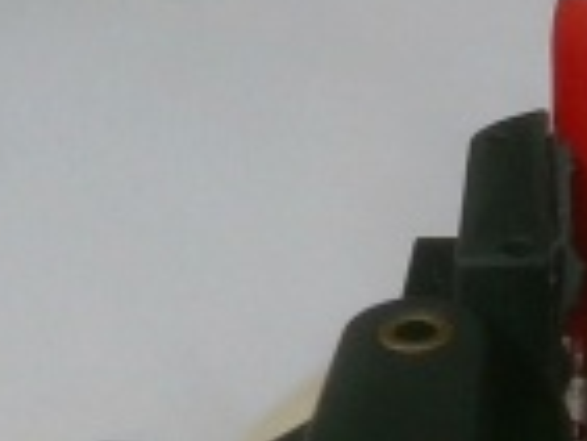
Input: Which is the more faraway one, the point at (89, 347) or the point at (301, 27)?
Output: the point at (301, 27)
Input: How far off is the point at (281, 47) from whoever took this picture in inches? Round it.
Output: 13in
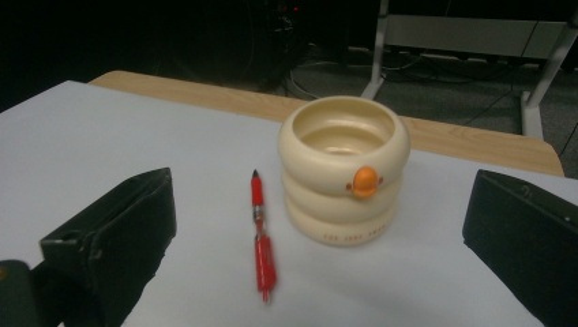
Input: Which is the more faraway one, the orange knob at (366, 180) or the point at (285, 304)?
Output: the point at (285, 304)
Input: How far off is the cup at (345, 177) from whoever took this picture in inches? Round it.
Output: 8in
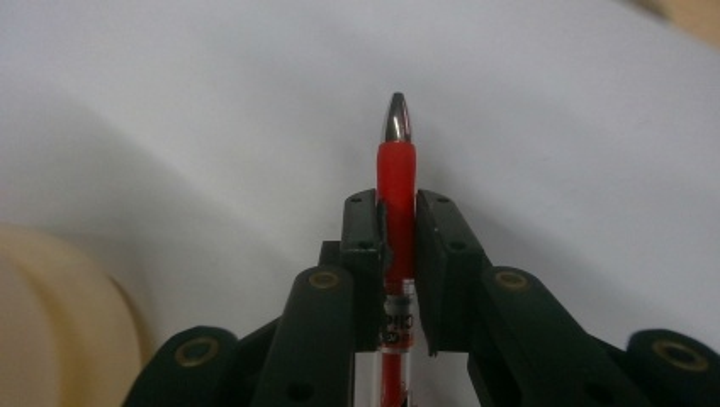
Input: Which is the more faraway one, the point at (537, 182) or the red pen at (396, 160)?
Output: the point at (537, 182)
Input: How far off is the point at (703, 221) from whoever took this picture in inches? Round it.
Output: 5in
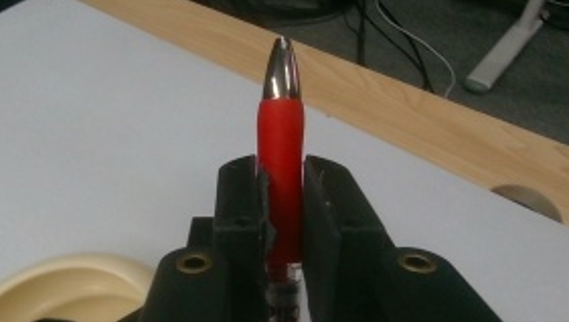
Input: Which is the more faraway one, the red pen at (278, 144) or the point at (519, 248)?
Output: the point at (519, 248)
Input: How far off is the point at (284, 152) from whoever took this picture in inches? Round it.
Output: 4in
